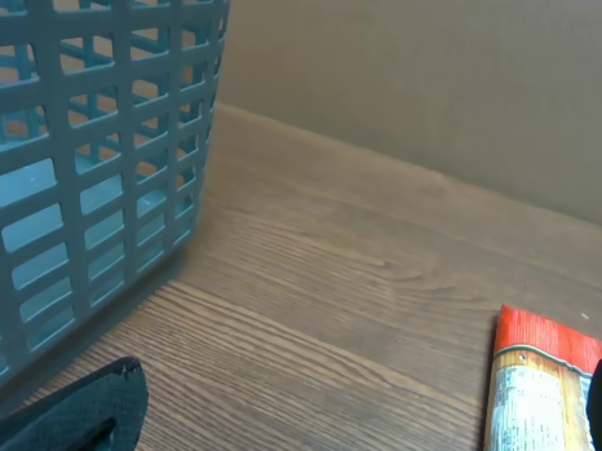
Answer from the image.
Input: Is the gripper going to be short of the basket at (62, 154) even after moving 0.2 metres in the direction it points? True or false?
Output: False.
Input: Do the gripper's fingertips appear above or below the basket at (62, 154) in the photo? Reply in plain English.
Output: In the photo, the gripper's fingertips are below the basket at (62, 154).
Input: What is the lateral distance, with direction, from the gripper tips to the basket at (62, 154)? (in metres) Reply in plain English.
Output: About 0.126 metres to the left, I think.
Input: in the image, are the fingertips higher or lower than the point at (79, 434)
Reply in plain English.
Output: In the image, the fingertips appear higher than the point at (79, 434).
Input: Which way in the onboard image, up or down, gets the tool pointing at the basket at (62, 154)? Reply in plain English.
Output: In the picture, up.
